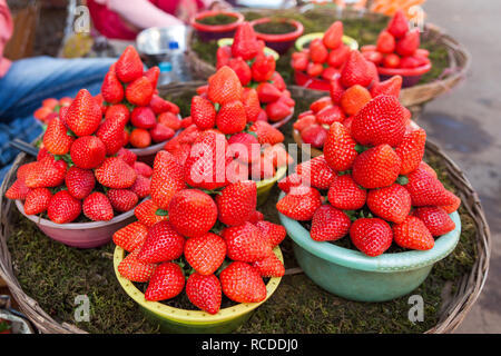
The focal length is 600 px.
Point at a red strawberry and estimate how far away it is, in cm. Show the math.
Position in the image: (166, 179)
Opposite edges: (163, 208), (168, 152)
Size in pixels = √((168 − 163)² + (208 − 152)²) = 56 px
Real size ≈ 4.8 cm
Depth = focal length × real size / size in pixels = 600 × 4.8 / 56 = 51.4 cm
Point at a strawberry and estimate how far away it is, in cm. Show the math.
Position in the image: (380, 122)
Opposite edges: (354, 138), (402, 109)
Size in pixels = √((402 − 354)² + (138 − 109)²) = 56 px
Real size ≈ 5.0 cm
Depth = focal length × real size / size in pixels = 600 × 5.0 / 56 = 53.6 cm
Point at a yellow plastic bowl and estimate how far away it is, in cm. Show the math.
Position in the image: (192, 317)
Opposite edges: (125, 290), (261, 304)
Size in pixels = √((261 − 125)² + (304 − 290)²) = 137 px
Real size ≈ 11.8 cm
Depth = focal length × real size / size in pixels = 600 × 11.8 / 137 = 51.7 cm
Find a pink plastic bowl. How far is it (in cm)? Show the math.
Position in the image: (80, 229)
Opposite edges: (19, 210), (134, 220)
Size in pixels = √((134 − 19)² + (220 − 210)²) = 115 px
Real size ≈ 12.0 cm
Depth = focal length × real size / size in pixels = 600 × 12.0 / 115 = 62.6 cm
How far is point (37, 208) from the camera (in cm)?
60.3
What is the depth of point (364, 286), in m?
0.580
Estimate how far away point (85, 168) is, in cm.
59.8
